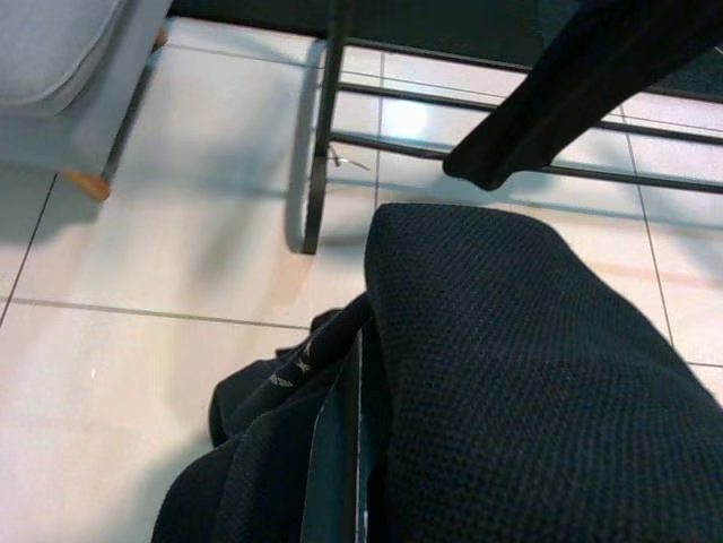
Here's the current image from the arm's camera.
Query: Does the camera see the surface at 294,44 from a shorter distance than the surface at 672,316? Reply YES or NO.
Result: NO
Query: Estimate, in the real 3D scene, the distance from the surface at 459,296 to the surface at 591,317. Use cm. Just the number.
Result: 2.8
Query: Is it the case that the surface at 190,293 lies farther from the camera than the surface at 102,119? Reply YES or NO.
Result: YES
